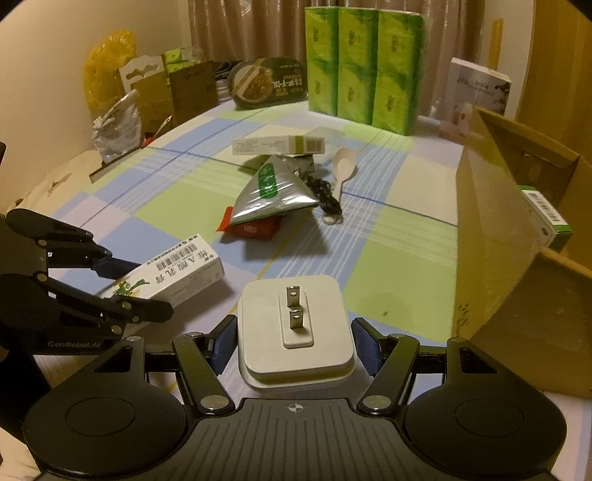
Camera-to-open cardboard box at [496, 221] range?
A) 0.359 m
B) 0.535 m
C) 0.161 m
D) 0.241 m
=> C) 0.161 m
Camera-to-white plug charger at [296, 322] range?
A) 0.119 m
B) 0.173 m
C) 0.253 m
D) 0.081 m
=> A) 0.119 m
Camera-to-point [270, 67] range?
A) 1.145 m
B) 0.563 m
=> B) 0.563 m
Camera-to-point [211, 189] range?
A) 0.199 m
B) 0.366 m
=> B) 0.366 m
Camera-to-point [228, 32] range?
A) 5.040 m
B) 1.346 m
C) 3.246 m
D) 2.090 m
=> B) 1.346 m
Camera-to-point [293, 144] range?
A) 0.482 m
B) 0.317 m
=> B) 0.317 m
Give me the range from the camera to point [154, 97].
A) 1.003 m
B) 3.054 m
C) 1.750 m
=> A) 1.003 m
